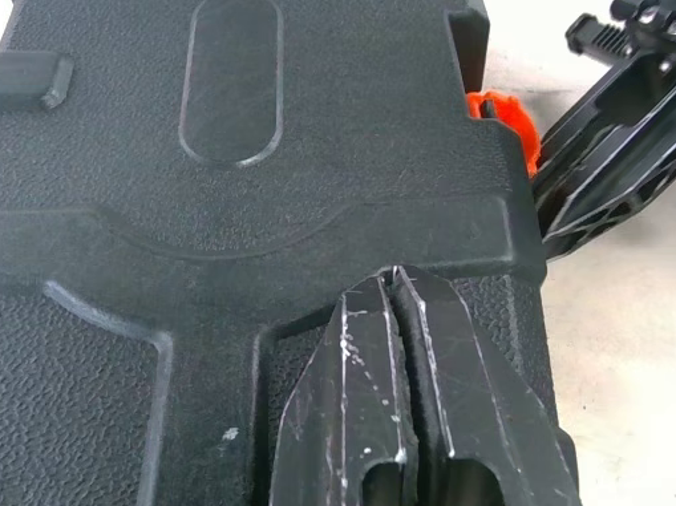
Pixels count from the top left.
Taking the spot at pixel (165, 400) as the reference, how far behind it is the spot at pixel (541, 93) in depth?
[A] 2.3 centimetres
[B] 4.8 centimetres
[C] 9.8 centimetres
[D] 20.3 centimetres
[C]

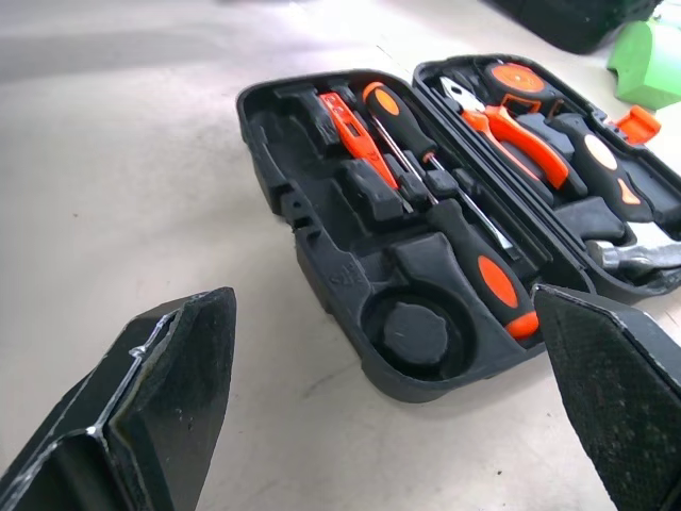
Taking the spot at pixel (166, 493) as the reference, how far behind it is the spot at pixel (421, 434) in depth?
[A] 3.3 centimetres
[B] 1.7 centimetres
[C] 12.9 centimetres
[D] 6.5 centimetres
[C]

